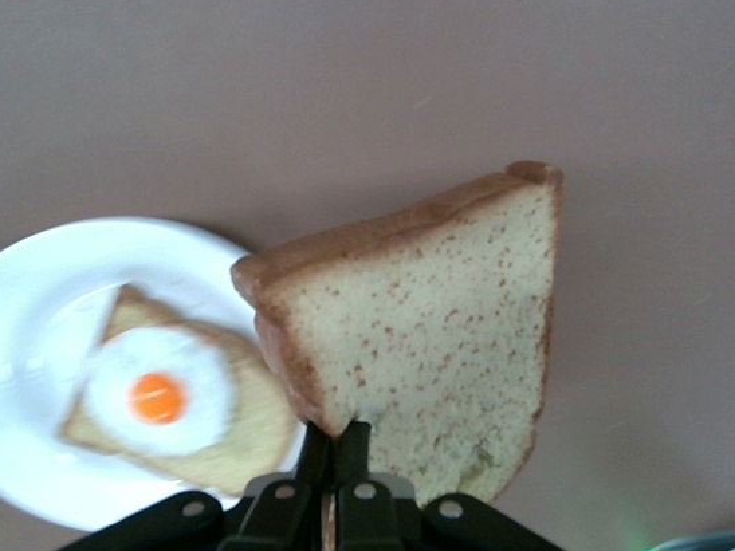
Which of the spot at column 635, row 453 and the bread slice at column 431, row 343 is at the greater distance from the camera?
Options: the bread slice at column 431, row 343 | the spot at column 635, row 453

the spot at column 635, row 453

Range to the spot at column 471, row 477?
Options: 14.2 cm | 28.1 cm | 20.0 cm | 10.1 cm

20.0 cm

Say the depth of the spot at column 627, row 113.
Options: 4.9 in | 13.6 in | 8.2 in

13.6 in

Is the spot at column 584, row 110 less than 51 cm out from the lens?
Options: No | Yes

Yes

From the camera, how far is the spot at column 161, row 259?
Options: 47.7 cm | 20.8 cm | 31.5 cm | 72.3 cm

31.5 cm

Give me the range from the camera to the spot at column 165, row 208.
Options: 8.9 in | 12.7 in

12.7 in

